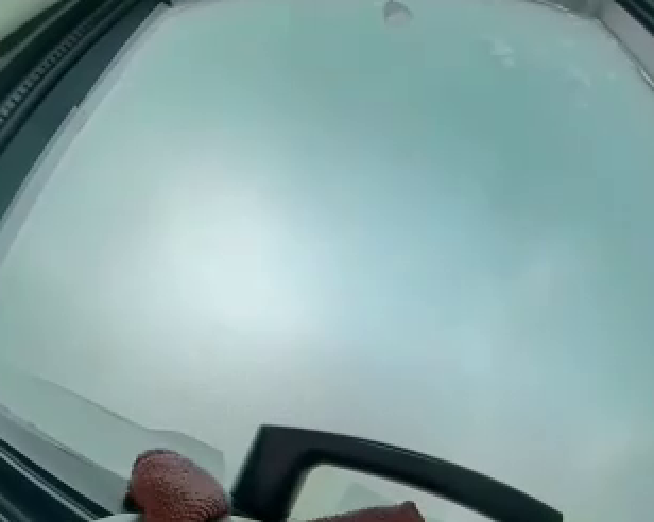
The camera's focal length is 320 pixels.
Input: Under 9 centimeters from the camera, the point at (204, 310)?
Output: no
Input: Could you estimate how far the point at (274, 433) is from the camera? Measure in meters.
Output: 0.119 meters
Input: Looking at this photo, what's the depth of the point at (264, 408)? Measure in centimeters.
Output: 15.5 centimeters
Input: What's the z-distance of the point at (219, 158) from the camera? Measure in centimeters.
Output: 26.9 centimeters
